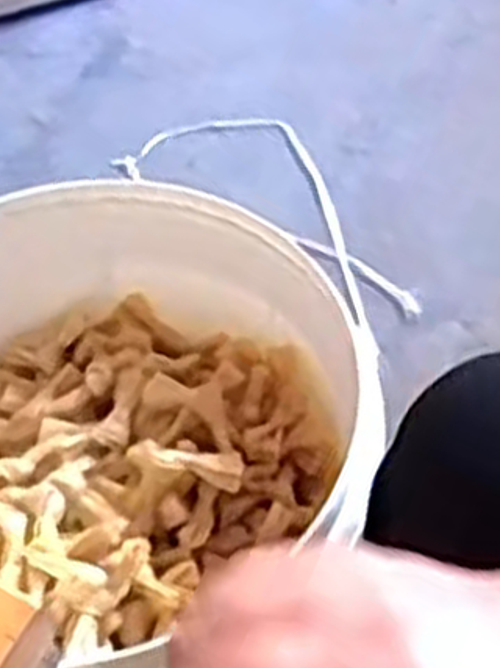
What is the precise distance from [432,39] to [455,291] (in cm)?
36.9

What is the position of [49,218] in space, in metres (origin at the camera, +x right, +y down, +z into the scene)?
(-0.123, -0.071, 0.727)

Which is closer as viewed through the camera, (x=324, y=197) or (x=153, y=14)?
(x=324, y=197)

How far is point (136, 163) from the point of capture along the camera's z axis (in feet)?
4.011

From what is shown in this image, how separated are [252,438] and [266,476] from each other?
0.073ft

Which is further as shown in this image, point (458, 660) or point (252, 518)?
point (252, 518)

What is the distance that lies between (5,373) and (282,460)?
0.183m

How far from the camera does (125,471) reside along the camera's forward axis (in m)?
0.679

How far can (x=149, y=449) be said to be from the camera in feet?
2.220

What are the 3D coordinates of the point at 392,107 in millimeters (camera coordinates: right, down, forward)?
(155, -244, 1268)

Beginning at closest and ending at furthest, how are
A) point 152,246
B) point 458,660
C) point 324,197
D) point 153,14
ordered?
1. point 458,660
2. point 152,246
3. point 324,197
4. point 153,14

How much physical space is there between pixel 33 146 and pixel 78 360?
1.782 feet

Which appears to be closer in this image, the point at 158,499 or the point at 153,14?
the point at 158,499

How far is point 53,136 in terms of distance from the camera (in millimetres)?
1240

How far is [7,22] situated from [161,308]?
2.278ft

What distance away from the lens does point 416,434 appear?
51.1 centimetres

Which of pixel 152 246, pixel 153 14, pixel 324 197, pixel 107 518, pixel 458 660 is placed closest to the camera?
pixel 458 660

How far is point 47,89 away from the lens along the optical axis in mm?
1273

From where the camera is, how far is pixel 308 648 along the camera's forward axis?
0.907ft

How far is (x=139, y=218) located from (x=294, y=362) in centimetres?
12.6

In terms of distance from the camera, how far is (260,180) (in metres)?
1.202

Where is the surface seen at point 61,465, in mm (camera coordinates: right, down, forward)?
(-105, 72, 683)

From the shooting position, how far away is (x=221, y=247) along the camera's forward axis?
28.10 inches
